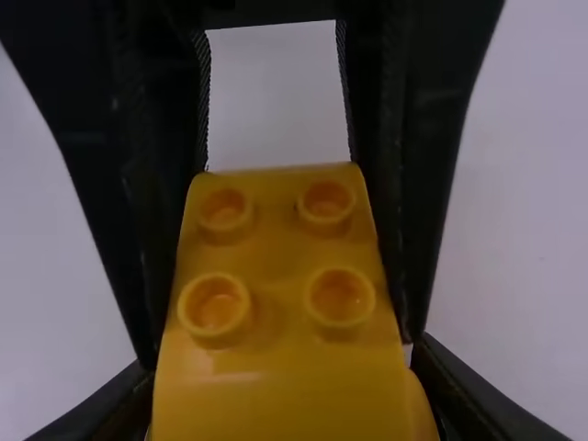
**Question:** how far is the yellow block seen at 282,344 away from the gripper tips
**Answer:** 0.046 m

